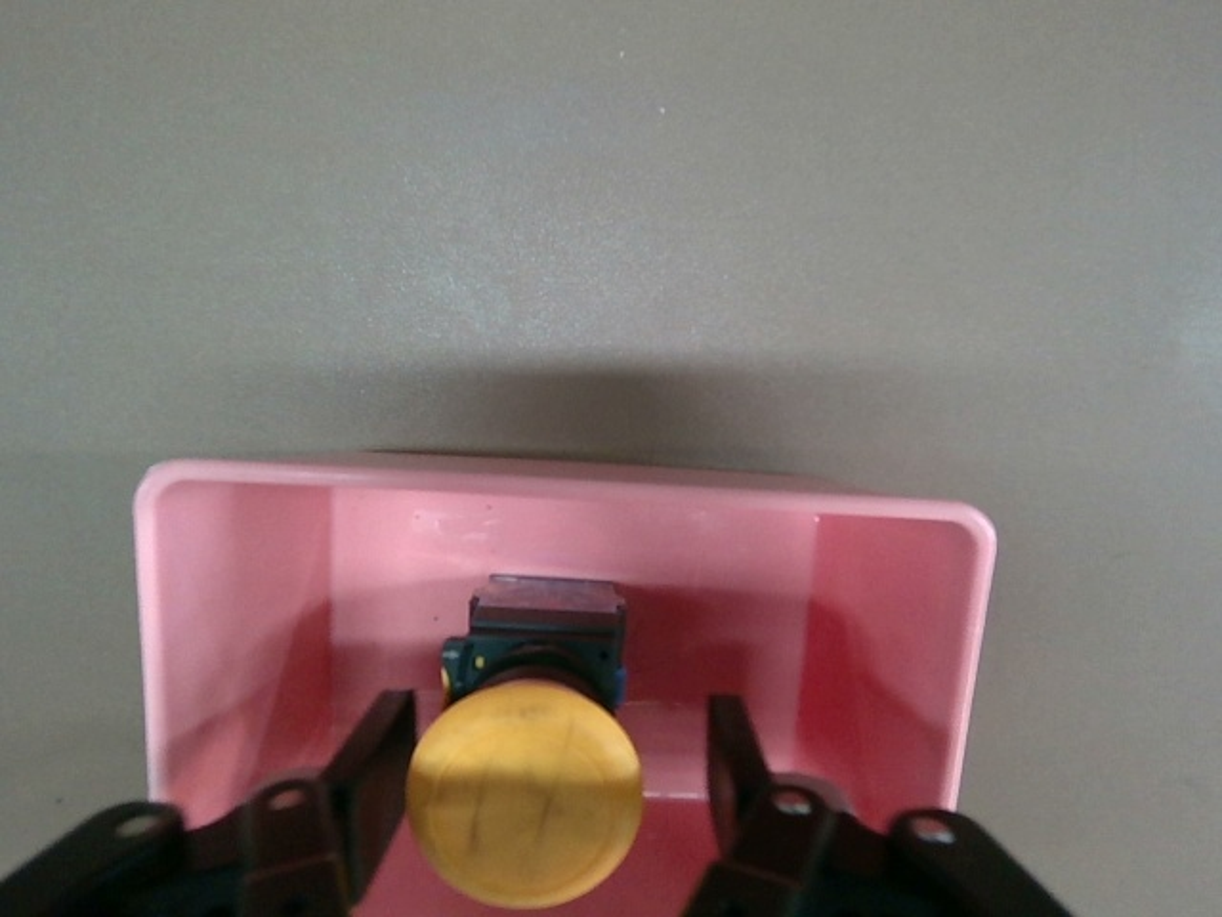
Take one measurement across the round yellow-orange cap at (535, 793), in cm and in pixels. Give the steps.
Actual size ≈ 3.8 cm
Edges: (407, 793), (642, 793)
Size in the image = 642 - 407 = 235 px
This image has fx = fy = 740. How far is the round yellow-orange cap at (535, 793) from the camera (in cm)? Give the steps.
Distance = focal length · actual size / size in the image = 740 · 3.8 / 235 = 12.0 cm
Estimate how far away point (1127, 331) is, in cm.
19.5
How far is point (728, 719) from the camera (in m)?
0.143
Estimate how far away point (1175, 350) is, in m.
0.197
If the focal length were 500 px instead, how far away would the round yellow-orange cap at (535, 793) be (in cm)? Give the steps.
Distance = focal length · actual size / size in the image = 500 · 3.8 / 235 = 8.1 cm
